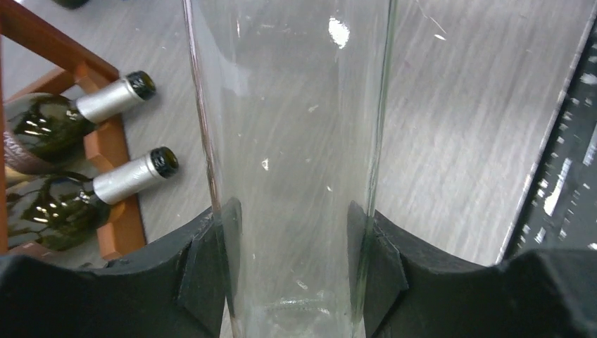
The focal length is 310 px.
Query: What is the depth value of the surface at (528,246)?
Result: 7.9 inches
Query: What is the depth value of the surface at (549,257)?
Result: 1.4 inches
Query: What is the depth value of the surface at (581,44)?
Result: 8.7 inches
Query: What is the depth value of the surface at (449,228)?
Result: 8.5 inches
Query: What is the depth value of the surface at (15,91)?
Result: 16.2 inches
Query: What is the depth value of the surface at (62,53)?
Result: 11.9 inches
